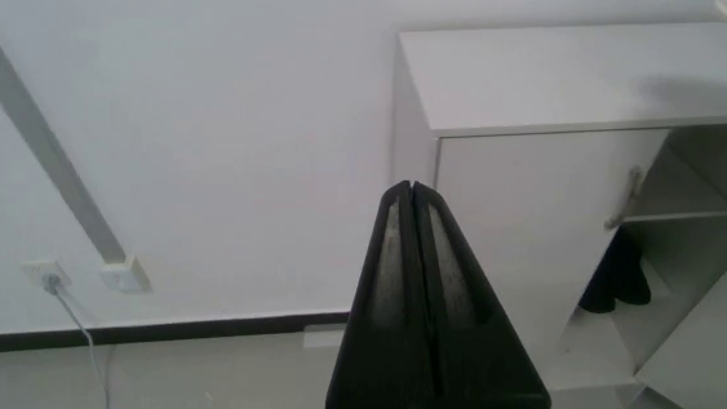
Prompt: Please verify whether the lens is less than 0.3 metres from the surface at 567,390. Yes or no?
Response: No

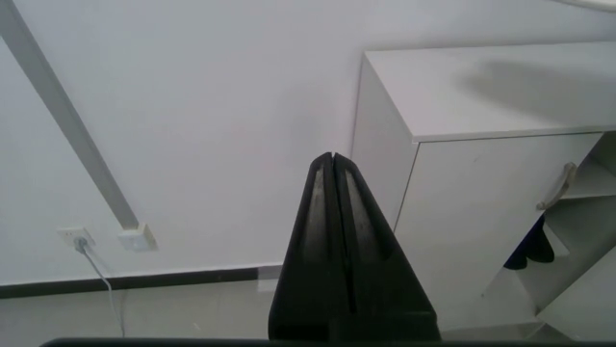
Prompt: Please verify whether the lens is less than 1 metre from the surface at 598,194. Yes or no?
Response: Yes

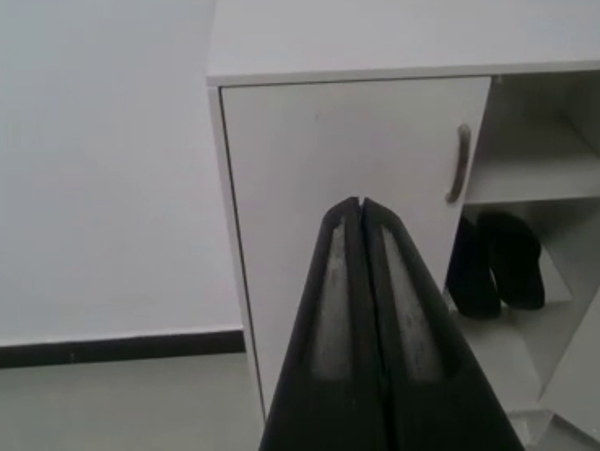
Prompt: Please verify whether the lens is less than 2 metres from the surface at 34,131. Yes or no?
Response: Yes

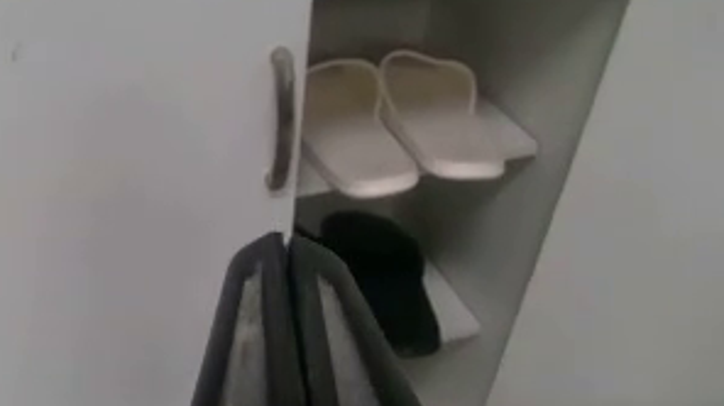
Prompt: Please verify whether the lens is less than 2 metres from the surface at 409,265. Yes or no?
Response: Yes

